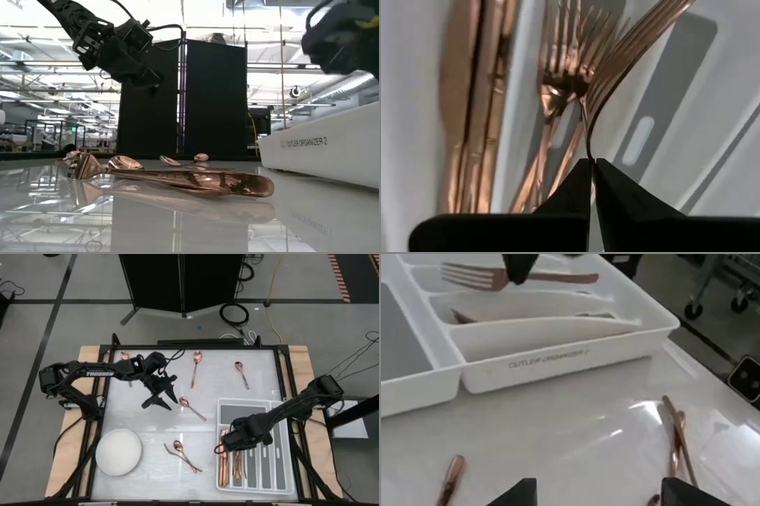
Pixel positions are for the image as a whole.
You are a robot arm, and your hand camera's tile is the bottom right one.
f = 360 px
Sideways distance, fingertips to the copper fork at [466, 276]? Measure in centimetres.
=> Looks like 13.1 centimetres to the left.
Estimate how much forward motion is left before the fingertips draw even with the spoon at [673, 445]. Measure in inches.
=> Roughly 9.2 inches ahead of the tips.
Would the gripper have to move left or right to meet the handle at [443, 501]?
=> I'd say left.
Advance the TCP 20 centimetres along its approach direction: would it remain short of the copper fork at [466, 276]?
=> Yep
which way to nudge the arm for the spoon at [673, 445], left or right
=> It's right for the spoon at [673, 445].
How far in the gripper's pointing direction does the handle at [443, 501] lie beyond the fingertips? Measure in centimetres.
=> 13.1 centimetres in the pointing direction.
